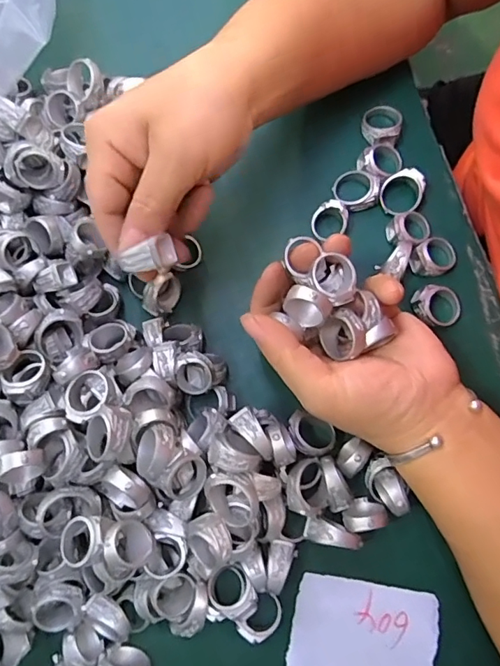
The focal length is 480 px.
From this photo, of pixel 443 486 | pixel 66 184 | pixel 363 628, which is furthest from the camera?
pixel 66 184

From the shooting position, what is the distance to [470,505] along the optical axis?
0.762 ft

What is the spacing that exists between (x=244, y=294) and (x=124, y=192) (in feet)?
0.36

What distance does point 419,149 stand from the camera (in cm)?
32.8

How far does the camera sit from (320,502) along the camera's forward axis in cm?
27.0

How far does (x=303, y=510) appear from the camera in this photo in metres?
0.26

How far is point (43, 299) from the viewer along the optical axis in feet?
0.93

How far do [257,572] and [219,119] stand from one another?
0.759 feet

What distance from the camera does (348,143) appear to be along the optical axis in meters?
0.33

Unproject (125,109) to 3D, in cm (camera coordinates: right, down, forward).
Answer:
(-5.8, -10.4, 22.4)

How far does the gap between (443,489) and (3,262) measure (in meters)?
0.27

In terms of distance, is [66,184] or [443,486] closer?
[443,486]

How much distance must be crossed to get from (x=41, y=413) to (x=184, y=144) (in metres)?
0.15

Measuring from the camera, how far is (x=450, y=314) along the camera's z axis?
0.979 feet

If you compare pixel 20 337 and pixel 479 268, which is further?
pixel 479 268

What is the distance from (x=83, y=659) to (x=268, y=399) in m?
0.17

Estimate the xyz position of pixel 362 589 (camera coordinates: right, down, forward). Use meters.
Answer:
(0.063, 0.144, 0.269)

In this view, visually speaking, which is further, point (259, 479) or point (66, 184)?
point (66, 184)

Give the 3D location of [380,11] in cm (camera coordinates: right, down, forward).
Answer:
(7.6, -18.8, 28.0)

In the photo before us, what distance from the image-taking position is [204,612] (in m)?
0.25

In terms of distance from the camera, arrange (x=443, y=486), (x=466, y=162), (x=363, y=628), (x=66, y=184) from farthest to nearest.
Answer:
(x=466, y=162)
(x=66, y=184)
(x=363, y=628)
(x=443, y=486)

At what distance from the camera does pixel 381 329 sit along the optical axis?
0.799 feet

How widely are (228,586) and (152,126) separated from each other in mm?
244
